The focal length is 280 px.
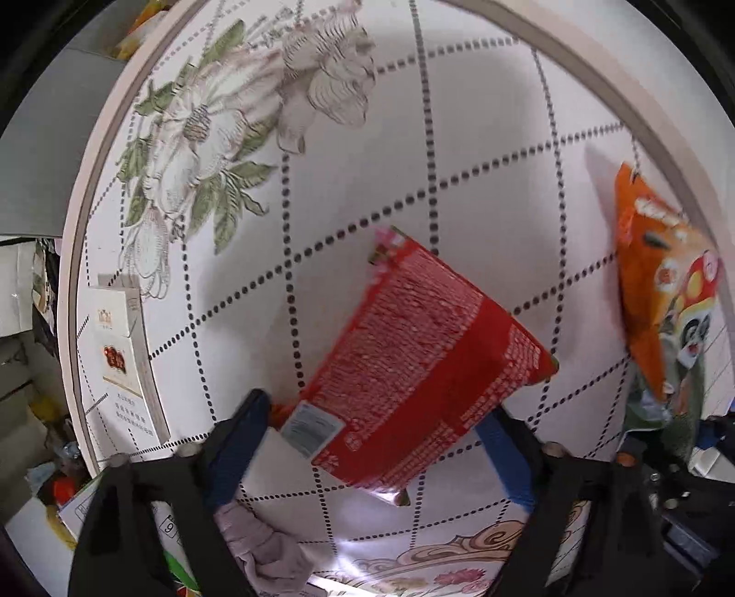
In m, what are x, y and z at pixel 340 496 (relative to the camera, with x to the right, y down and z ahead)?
(-0.014, 0.090, 0.116)

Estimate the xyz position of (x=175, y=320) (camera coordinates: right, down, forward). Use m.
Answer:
(-0.083, 0.003, 0.101)

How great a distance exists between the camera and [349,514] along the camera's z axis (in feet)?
0.39

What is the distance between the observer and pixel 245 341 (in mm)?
98

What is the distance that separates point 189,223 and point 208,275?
0.02m

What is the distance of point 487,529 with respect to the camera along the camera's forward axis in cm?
11.7

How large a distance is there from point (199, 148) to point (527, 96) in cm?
12.4

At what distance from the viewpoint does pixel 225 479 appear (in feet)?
0.22

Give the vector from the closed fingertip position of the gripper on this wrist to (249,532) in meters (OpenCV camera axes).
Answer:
(-0.080, 0.112, 0.001)

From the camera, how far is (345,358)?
0.09 m

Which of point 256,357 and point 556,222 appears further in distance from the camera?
point 256,357

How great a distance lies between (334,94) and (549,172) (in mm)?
77

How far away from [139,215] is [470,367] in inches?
5.87

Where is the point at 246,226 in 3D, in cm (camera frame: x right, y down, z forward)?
(-4.2, -3.0, 8.8)

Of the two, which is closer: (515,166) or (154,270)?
(515,166)

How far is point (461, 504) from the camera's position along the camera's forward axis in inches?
4.38

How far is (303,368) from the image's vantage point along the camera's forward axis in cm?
9.8

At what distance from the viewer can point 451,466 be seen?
105mm

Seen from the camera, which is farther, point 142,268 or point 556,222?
point 142,268

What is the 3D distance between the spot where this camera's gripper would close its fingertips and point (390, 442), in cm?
4.0

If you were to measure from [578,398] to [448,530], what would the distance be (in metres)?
0.10

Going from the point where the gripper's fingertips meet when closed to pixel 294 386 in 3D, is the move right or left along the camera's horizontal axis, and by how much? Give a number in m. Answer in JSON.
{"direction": "left", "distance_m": 0.028}

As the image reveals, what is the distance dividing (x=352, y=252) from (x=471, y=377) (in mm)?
54

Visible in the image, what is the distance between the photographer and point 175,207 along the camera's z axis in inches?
3.51

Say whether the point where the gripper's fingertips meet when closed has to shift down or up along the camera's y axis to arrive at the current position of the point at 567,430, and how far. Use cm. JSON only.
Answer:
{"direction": "down", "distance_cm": 1.9}
